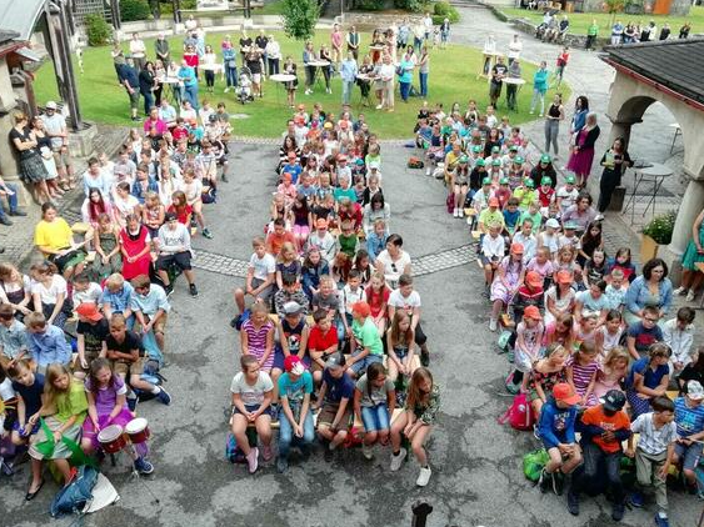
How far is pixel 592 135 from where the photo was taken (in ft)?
45.3

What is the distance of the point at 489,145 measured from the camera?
14.5 m

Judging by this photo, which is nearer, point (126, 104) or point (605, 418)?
point (605, 418)

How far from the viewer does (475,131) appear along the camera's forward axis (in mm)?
14267

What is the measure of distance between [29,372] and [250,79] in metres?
17.5

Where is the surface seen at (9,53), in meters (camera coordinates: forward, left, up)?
(12.84, 7.05, 4.34)

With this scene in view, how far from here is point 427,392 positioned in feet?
20.9

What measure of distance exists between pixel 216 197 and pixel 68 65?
5742mm

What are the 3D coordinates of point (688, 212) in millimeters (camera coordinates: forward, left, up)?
(10356, -5682, 856)

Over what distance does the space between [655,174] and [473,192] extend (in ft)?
12.0

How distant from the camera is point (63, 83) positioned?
15979 millimetres

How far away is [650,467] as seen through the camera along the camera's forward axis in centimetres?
636

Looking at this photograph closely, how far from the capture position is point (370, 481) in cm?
674

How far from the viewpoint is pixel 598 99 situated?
2361 cm

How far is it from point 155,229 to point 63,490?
16.6 feet

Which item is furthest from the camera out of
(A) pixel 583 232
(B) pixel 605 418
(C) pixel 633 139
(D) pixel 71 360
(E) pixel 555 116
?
(C) pixel 633 139

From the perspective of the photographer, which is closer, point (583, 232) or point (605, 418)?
point (605, 418)

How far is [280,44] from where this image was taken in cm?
3166

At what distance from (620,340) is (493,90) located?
14.4 metres

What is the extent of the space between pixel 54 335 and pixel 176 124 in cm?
904

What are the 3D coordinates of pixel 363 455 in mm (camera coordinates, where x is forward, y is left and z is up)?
(7055, -129, -2171)

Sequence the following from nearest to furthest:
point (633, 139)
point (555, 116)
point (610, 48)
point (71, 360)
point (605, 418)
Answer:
point (605, 418)
point (71, 360)
point (610, 48)
point (555, 116)
point (633, 139)
